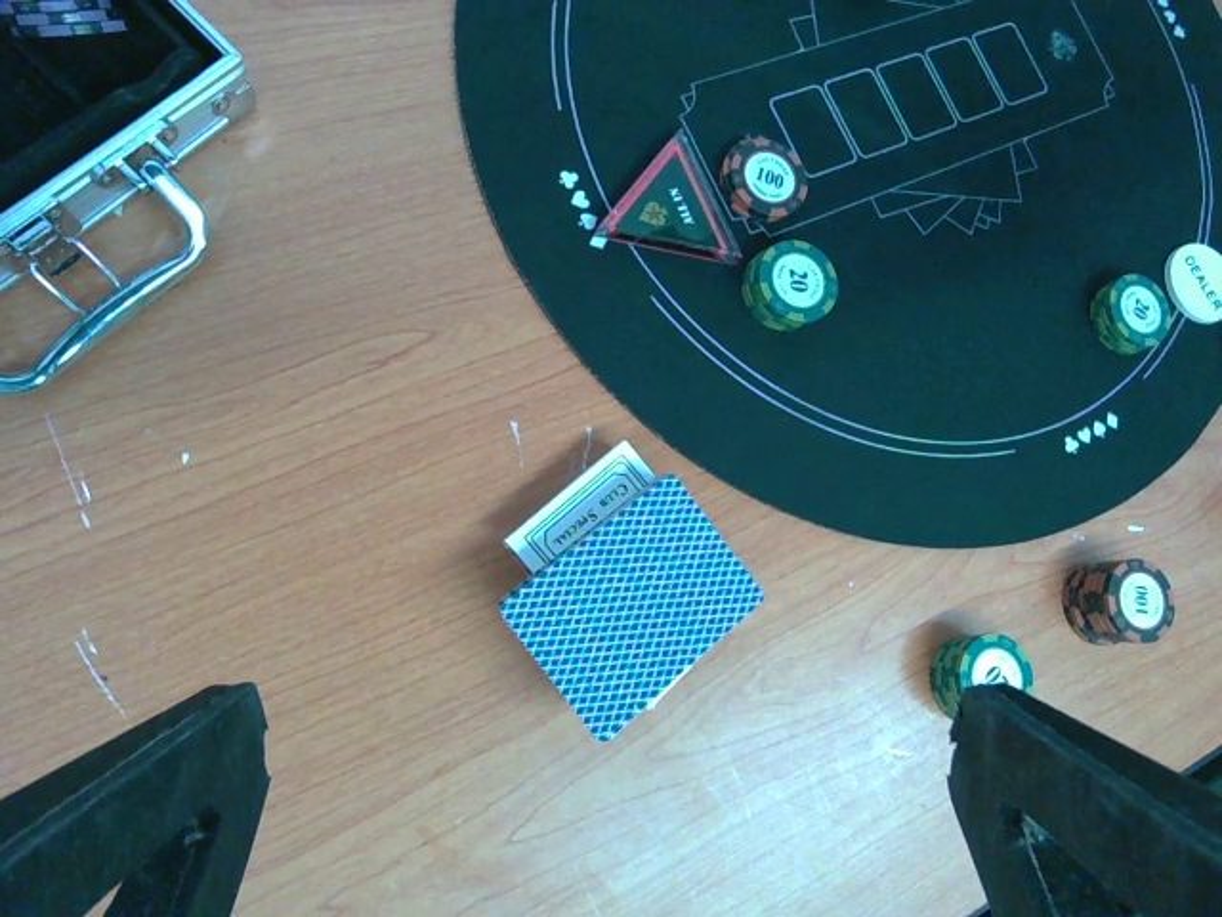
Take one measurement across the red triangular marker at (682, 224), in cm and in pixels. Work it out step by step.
Actual size ≈ 5.7 cm
Edge pixels: (635, 184), (728, 263)
Size in pixels = √((728 - 635)² + (263 - 184)²) = 122 px
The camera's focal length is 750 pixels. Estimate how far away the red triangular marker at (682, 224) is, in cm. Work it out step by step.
Depth = focal length · actual size / size in pixels = 750 · 5.7 / 122 = 35.0 cm
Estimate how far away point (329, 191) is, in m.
0.320
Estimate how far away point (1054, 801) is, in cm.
7.2
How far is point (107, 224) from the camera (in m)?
0.296
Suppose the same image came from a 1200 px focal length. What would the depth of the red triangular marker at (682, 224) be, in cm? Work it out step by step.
Depth = focal length · actual size / size in pixels = 1200 · 5.7 / 122 = 56.1 cm
